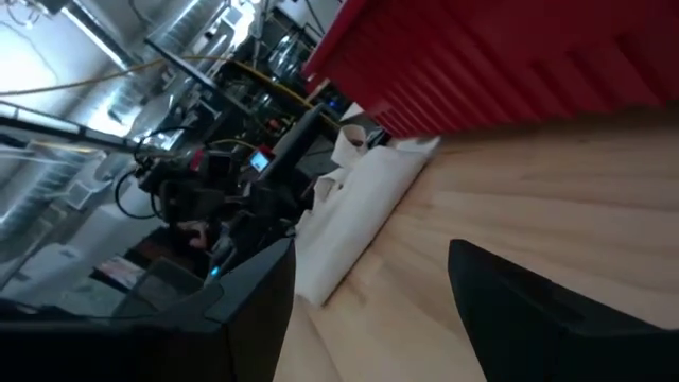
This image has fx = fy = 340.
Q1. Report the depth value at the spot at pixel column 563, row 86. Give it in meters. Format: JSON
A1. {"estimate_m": 0.29}

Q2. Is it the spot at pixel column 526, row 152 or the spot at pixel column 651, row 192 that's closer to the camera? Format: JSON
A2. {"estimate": "spot at pixel column 651, row 192"}

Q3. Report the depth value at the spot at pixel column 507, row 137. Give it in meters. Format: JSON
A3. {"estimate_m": 0.42}

